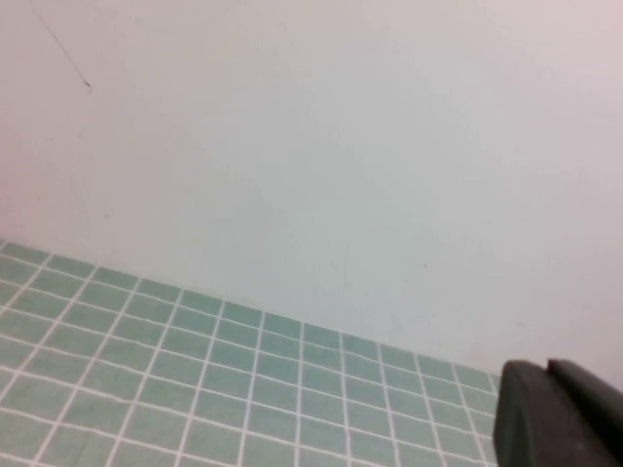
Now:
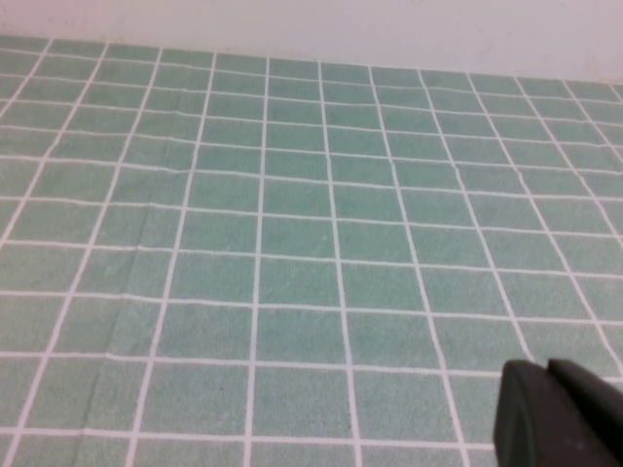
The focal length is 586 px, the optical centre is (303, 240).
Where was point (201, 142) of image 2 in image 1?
[149, 374]
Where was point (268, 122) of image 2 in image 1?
[208, 362]
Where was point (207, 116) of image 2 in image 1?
[161, 349]
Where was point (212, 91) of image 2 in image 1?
[171, 326]
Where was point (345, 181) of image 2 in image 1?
[256, 432]
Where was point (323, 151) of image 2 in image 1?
[246, 398]
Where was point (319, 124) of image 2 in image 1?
[250, 371]
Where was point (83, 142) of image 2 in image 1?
[53, 359]
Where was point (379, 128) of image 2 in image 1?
[296, 384]
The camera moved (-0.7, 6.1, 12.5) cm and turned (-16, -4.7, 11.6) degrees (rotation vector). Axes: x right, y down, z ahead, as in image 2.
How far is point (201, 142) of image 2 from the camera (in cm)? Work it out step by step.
In image 1: (149, 374)
Lens distortion: small
Without the rotation = (149, 374) rotated by (16, 4.7, -11.6) degrees = (216, 230)
Shift in y = 230 - 142 = 88 px
Pixels from centre = 230 - 240 = -10 px
Depth = (focal length * move down - pixels from centre * move ahead) / shift = (586 * 6.1 - (-10) * 12.5) / 88 = (3574.6 - (-125)) / 88 = 3699.6 / 88 = 42.0 cm
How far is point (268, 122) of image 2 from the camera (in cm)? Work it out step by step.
In image 1: (208, 362)
Lens distortion: small
Without the rotation = (208, 362) rotated by (16, 4.7, -11.6) degrees = (268, 208)
Shift in y = 208 - 122 = 86 px
Pixels from centre = 208 - 240 = -32 px
Depth = (focal length * move down - pixels from centre * move ahead) / shift = (586 * 6.1 - (-32) * 12.5) / 86 = (3574.6 - (-400)) / 86 = 3974.6 / 86 = 46.2 cm
